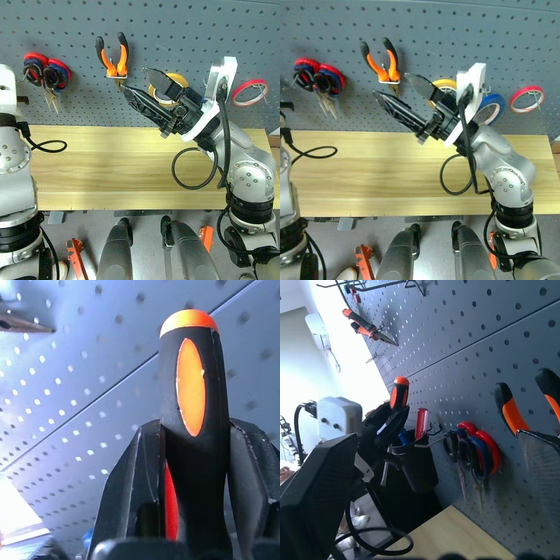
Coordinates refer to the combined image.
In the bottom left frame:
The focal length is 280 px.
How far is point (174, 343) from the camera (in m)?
0.093
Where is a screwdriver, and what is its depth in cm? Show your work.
Pixel: (191, 417)
Opposite edges: (165, 435), (229, 431)
Size in pixels = √((229 - 165)² + (435 - 431)²) = 64 px
Actual size ≈ 2.0 cm
Distance from the camera = focal length · actual size / size in pixels = 280 · 2.0 / 64 = 8.8 cm
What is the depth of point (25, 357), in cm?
26.6
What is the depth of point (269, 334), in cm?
15.3
